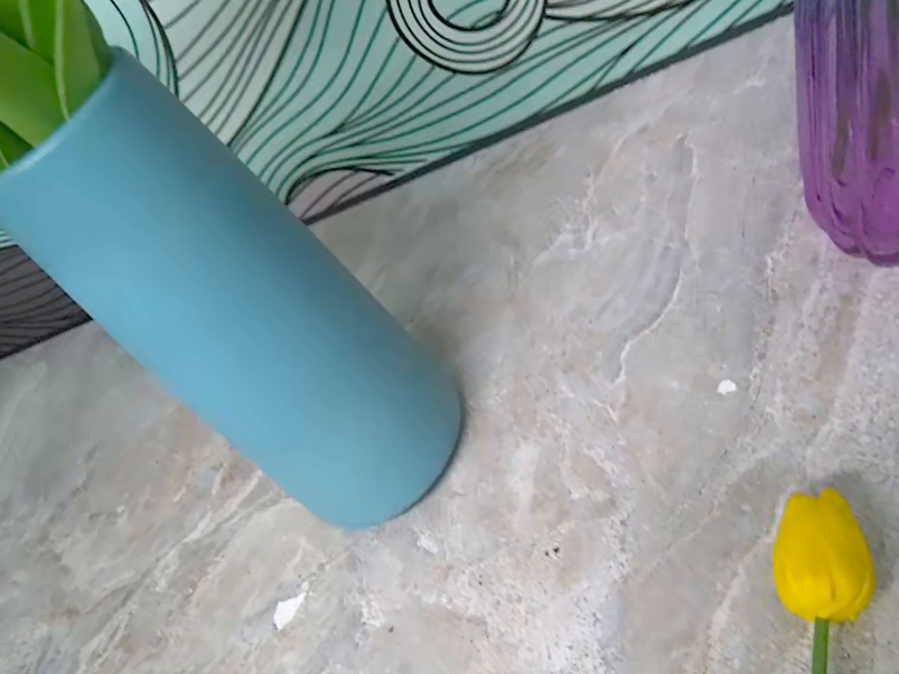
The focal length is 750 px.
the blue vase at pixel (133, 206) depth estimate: 265mm.
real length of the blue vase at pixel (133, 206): 214mm.
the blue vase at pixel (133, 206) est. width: 86mm.
